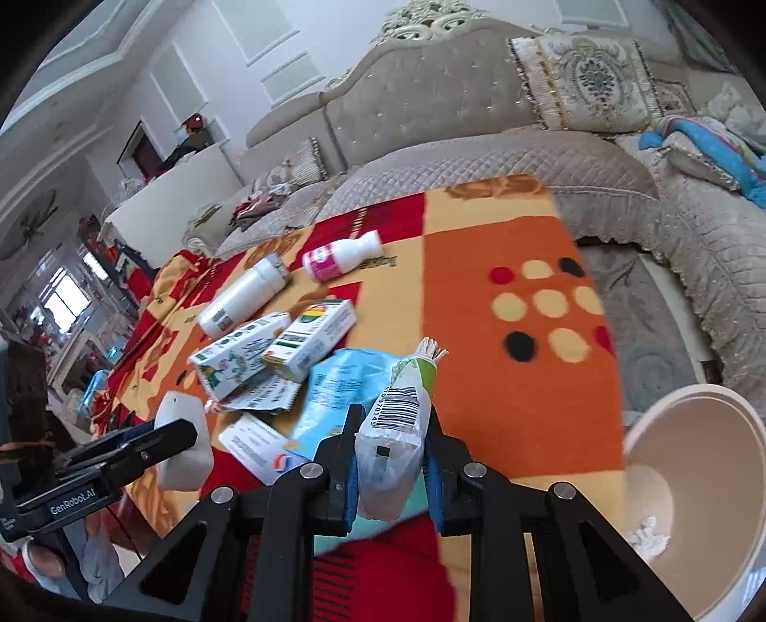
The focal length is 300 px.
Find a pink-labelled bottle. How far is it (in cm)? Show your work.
Pixel: (340, 256)
Edges: (306, 270), (381, 241)
Size in pixels = √((381 − 306)² + (270 − 241)²) = 80 px
Real size ≈ 11.1 cm
Depth = focal length × real size ÷ size in pixels = 300 × 11.1 ÷ 80 = 41.6 cm
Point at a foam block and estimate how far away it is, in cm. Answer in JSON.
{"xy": [189, 471], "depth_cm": 13.9}
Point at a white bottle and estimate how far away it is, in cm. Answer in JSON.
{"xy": [240, 299], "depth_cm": 42.2}
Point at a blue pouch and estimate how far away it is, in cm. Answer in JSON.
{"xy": [340, 387], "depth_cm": 24.4}
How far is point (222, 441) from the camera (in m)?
0.263
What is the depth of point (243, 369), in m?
0.282
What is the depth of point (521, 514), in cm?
6.3
